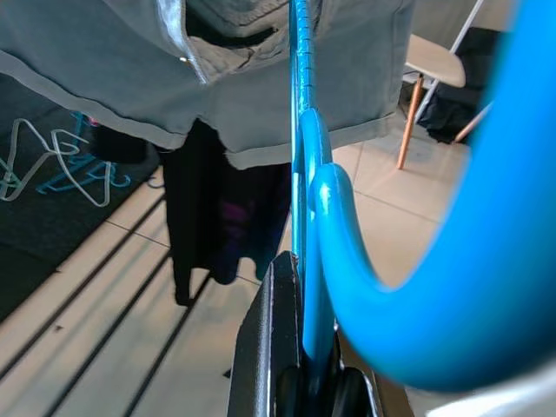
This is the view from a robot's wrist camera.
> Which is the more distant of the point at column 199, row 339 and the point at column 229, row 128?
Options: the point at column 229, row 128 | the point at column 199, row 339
the point at column 199, row 339
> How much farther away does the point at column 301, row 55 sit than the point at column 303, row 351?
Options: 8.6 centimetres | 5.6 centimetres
5.6 centimetres
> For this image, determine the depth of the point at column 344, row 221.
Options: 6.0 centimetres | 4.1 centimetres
6.0 centimetres
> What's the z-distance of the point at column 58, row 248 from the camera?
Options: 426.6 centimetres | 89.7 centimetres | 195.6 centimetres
89.7 centimetres
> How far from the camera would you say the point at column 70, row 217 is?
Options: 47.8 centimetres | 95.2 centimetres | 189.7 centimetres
95.2 centimetres
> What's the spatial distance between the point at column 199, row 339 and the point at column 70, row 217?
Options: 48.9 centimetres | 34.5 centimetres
48.9 centimetres
